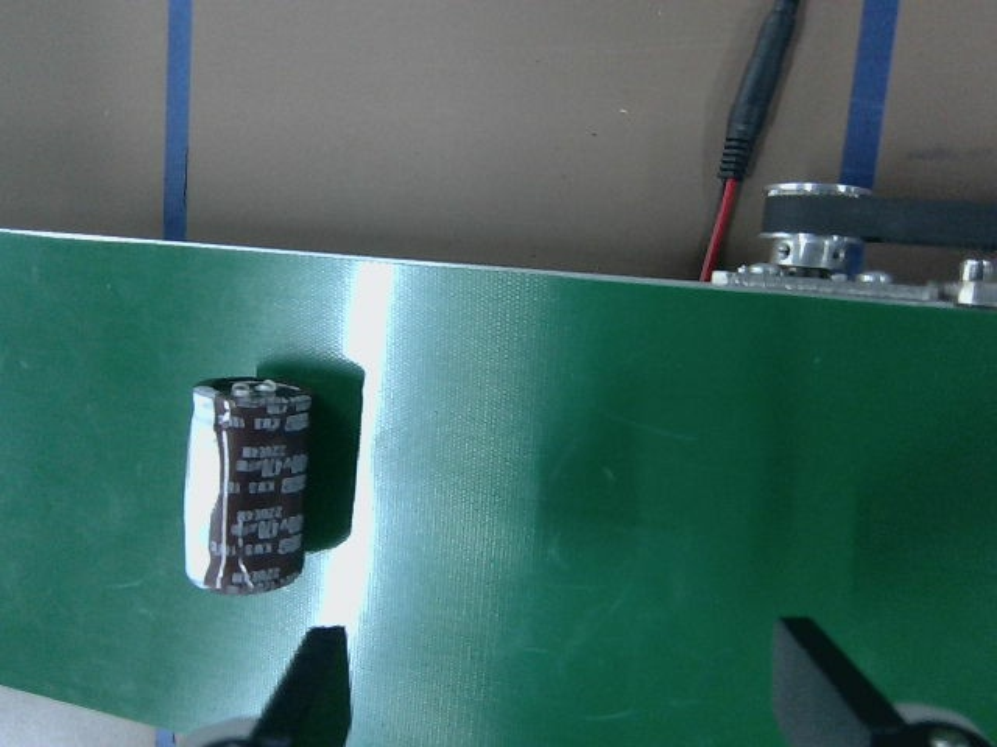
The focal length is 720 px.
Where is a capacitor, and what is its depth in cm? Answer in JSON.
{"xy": [246, 450], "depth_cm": 18.3}
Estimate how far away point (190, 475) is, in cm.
18.8
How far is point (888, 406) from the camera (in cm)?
16.5
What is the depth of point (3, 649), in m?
0.24
